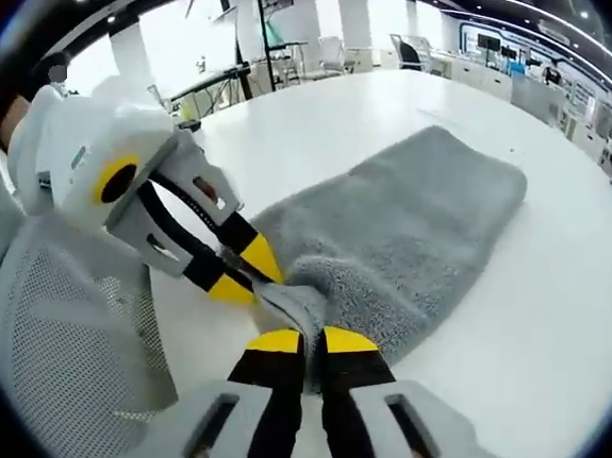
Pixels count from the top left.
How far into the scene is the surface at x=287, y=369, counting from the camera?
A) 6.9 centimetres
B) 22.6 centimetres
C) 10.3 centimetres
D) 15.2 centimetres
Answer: A)
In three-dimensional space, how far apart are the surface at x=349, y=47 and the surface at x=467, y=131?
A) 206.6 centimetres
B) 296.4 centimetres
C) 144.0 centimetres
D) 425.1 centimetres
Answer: D)
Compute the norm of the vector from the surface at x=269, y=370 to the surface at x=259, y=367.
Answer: 0.4 centimetres
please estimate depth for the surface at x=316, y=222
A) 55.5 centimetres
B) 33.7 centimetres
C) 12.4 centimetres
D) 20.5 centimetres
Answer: D)
